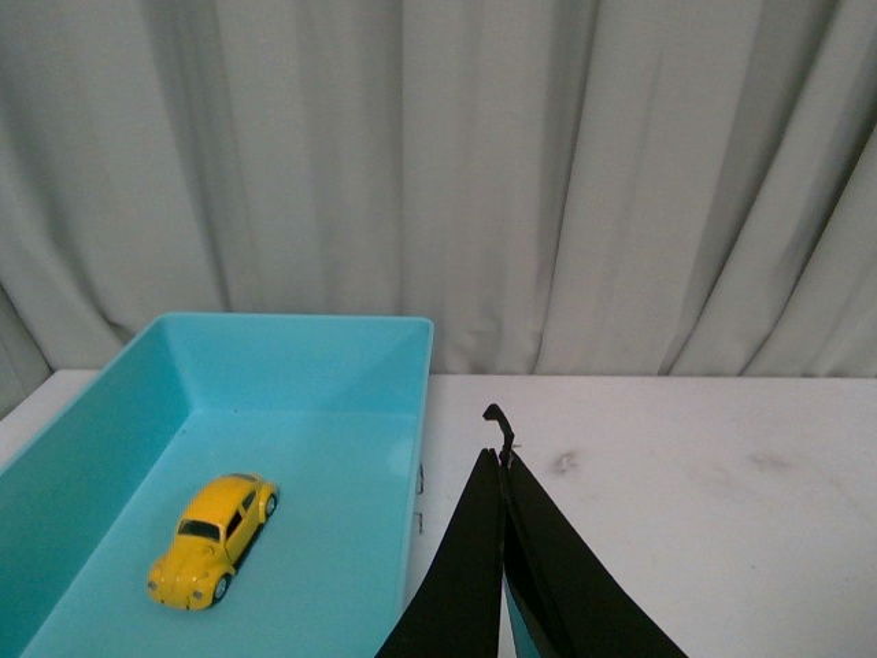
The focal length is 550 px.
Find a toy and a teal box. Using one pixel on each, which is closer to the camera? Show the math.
Toy: pixel (189, 576), depth ≈ 33.3 cm
Teal box: pixel (309, 403), depth ≈ 51.3 cm
Compare the depths: 33.3 < 51.3
Answer: toy
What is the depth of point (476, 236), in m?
0.469
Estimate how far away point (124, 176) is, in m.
0.439
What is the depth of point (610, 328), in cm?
53.0
